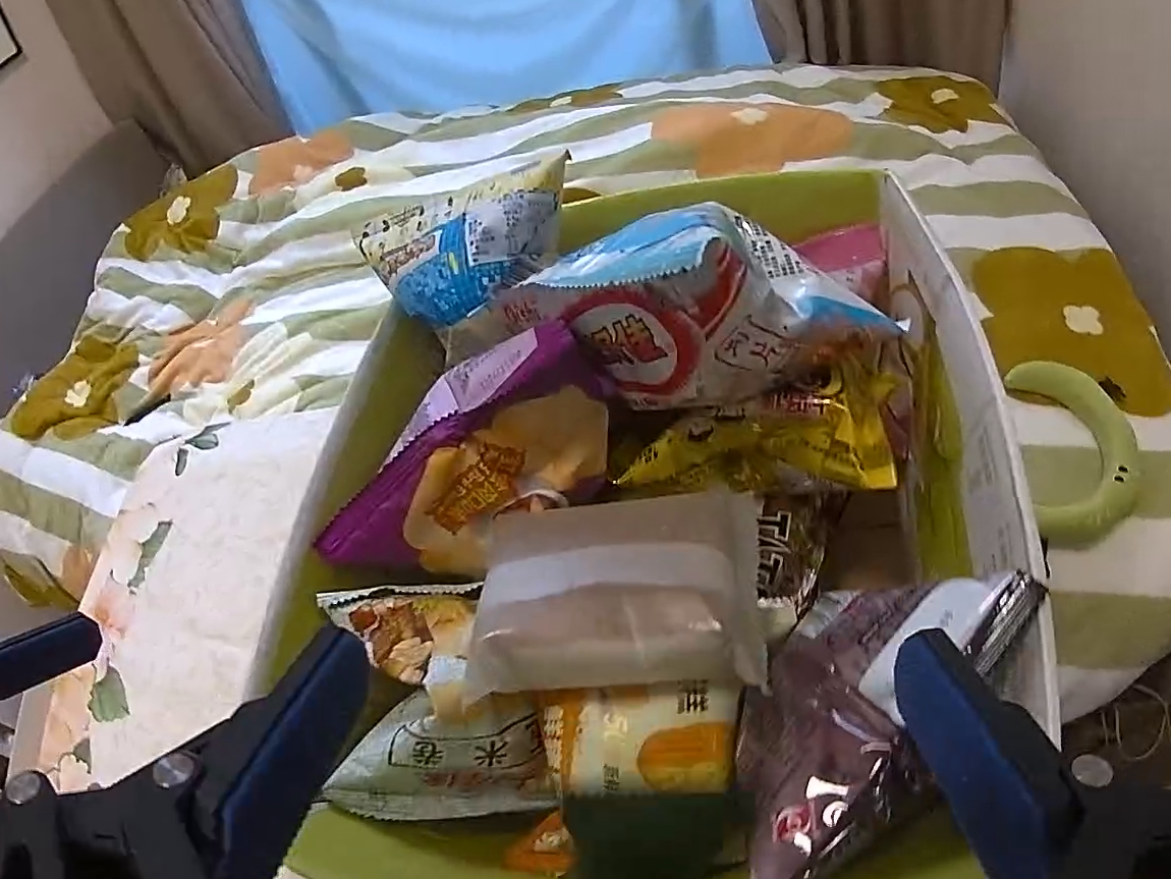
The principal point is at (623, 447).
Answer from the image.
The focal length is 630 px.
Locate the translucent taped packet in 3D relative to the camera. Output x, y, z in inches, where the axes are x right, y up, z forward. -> (-0.1, -1.6, 7.5)
